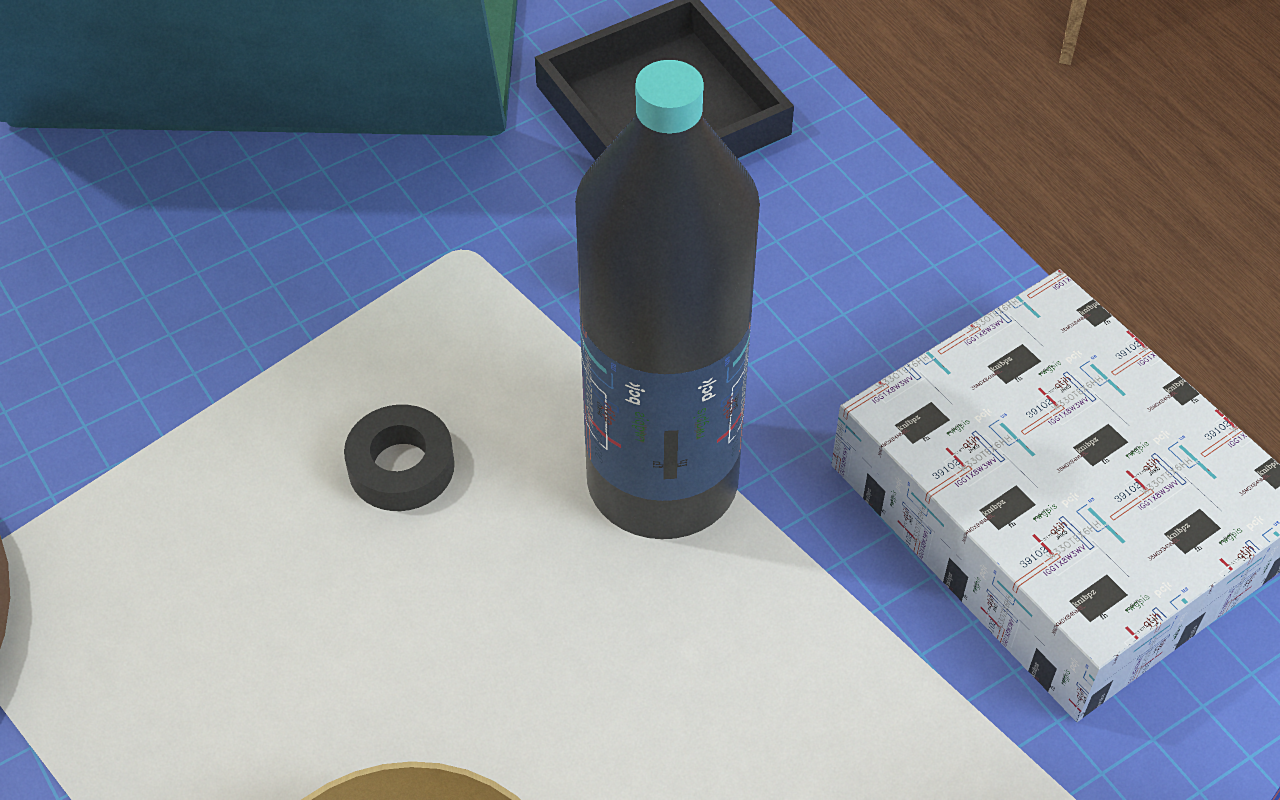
In the comparison between the bottle at 665,312 and the tray at 664,31, the closer to the camera is the bottle.
The spot at pixel 455,379 is at a depth of 1125 millimetres.
Of the two, the spot at pixel 1072,270 and the laptop at 258,65, the one nearest the camera is the laptop at 258,65.
